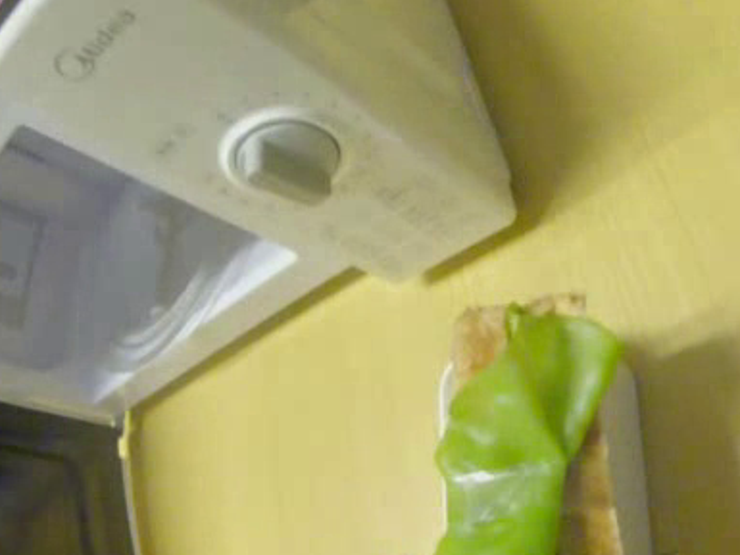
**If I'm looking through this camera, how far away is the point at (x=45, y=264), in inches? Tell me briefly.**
Maybe 20.7 inches.

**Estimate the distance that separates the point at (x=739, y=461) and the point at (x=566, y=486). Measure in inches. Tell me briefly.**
Just about 4.6 inches.

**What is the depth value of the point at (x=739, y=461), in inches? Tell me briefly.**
Estimated at 7.8 inches.

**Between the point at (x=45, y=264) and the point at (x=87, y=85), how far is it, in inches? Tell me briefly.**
~15.4 inches

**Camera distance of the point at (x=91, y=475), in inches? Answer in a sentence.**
I'd say 17.9 inches.

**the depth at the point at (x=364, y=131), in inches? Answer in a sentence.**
The point at (x=364, y=131) sits about 9.3 inches away.

